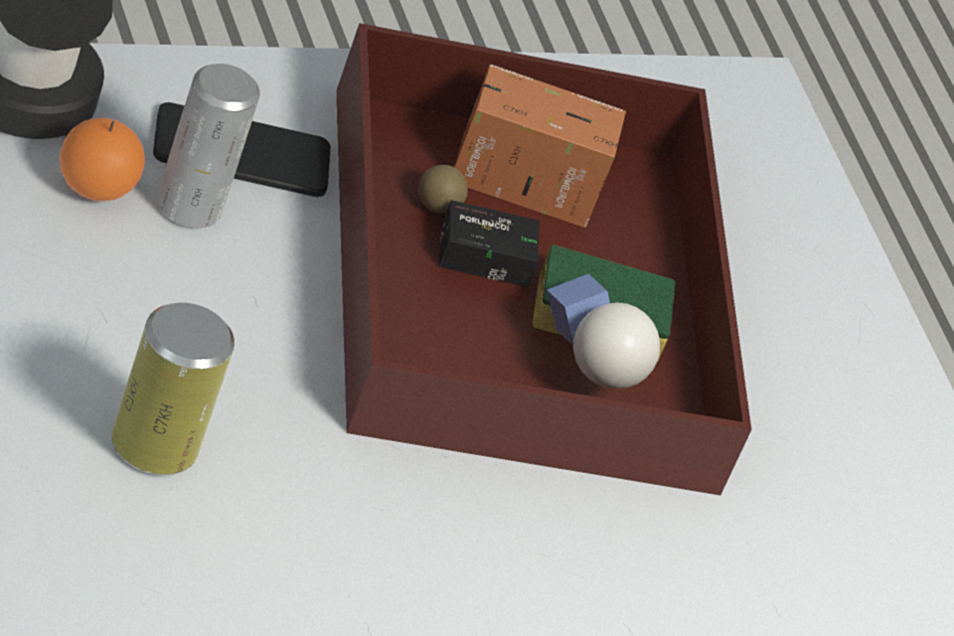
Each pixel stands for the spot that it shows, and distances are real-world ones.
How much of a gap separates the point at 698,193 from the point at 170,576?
0.64 meters

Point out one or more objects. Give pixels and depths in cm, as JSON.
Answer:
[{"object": "can", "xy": [172, 389], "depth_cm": 277.3}]

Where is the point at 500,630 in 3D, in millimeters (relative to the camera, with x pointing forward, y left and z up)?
(2823, -17, -229)

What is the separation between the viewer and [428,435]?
293.1cm

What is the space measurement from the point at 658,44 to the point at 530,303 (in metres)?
1.67

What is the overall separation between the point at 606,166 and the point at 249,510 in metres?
0.48

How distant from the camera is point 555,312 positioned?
3025mm

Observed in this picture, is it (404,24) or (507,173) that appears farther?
(404,24)

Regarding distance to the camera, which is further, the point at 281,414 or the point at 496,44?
the point at 496,44

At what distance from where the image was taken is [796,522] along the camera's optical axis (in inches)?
117.92

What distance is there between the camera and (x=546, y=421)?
9.602 ft

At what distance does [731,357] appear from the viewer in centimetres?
300.4

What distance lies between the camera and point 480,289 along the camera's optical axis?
10.109 feet

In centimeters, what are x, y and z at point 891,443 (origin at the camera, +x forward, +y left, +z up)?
(309.2, -33.3, -10.1)

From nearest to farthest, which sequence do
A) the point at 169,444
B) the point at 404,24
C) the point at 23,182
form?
1. the point at 169,444
2. the point at 23,182
3. the point at 404,24

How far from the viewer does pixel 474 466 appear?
2.94 meters

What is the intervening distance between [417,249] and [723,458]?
0.32 meters

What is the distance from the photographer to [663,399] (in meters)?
3.05
